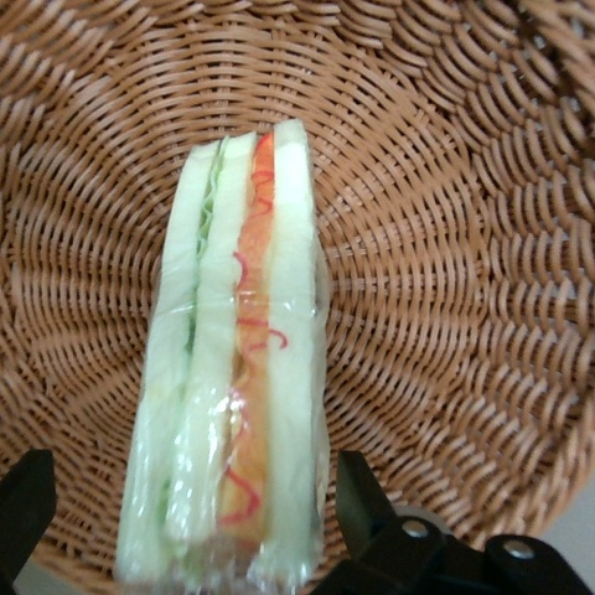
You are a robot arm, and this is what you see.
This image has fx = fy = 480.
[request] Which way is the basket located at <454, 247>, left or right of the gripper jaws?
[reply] Right
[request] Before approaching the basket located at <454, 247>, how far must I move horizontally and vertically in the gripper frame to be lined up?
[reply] 0.10 metres to the right and 0.07 metres up
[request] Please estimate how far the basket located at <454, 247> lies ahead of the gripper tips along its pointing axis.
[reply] 0.04 metres
